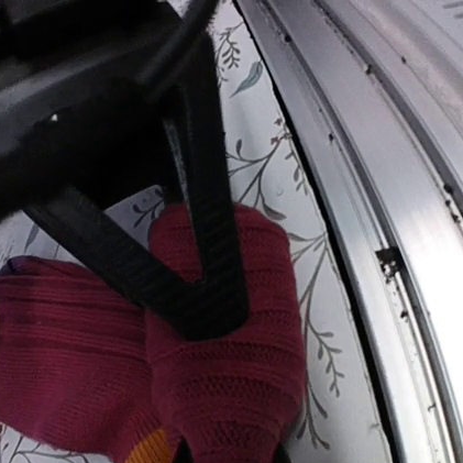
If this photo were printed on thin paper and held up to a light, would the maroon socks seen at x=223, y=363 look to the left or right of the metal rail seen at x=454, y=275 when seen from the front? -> left
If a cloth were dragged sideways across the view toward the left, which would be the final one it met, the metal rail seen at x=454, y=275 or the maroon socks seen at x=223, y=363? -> the maroon socks
